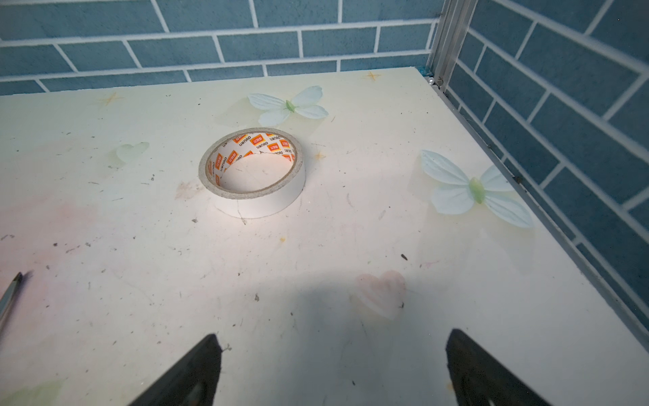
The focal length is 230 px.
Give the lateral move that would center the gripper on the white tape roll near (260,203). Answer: left: 5.6 centimetres
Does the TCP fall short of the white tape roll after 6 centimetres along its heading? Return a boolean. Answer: true
